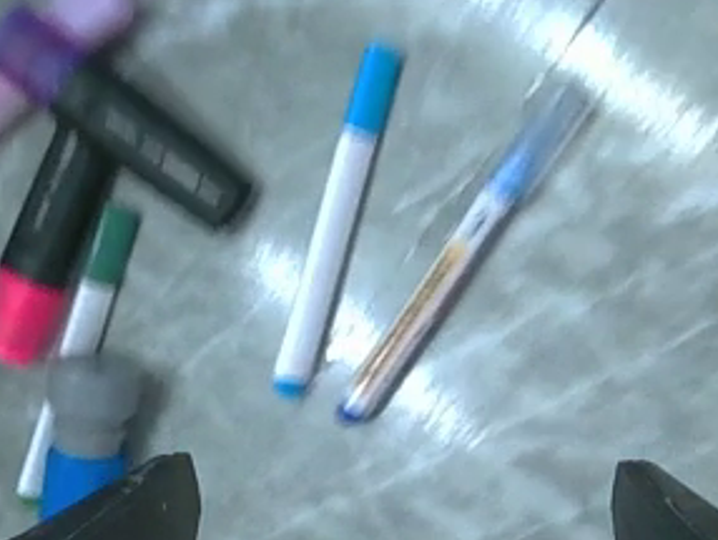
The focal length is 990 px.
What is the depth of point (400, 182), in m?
0.335
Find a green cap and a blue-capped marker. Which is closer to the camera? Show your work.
Green cap: at (116, 232), depth ≈ 36.6 cm
Blue-capped marker: at (382, 64), depth ≈ 32.7 cm
Comparison: 32.7 < 36.6
Closer to the camera: blue-capped marker
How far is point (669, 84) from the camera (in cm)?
30.5
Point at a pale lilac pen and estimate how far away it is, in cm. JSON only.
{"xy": [94, 6], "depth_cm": 35.0}
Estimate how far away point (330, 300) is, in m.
0.342
